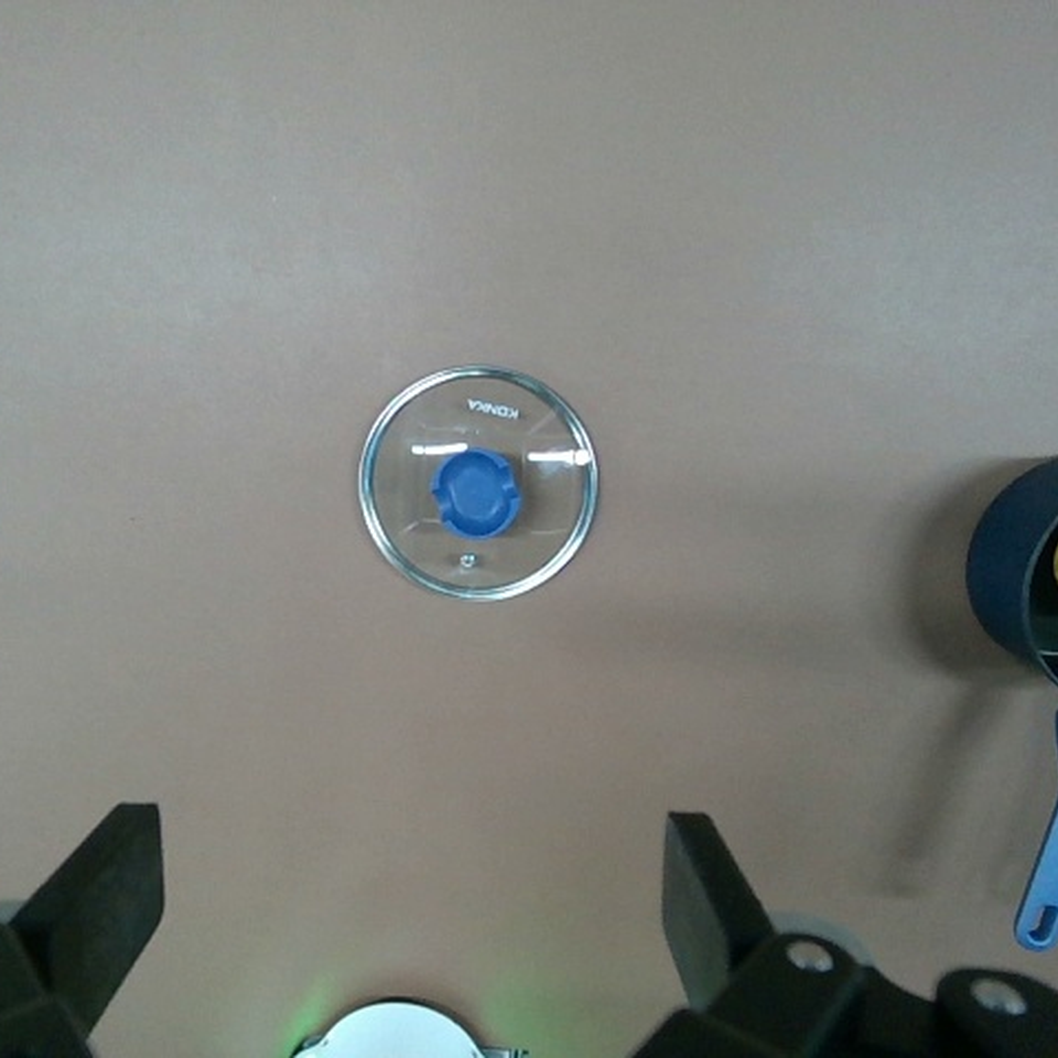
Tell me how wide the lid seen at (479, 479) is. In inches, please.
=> ~6.8in.
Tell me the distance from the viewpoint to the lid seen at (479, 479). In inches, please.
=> ~22.5in.
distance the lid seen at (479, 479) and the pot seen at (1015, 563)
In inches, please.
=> ~14.1in.
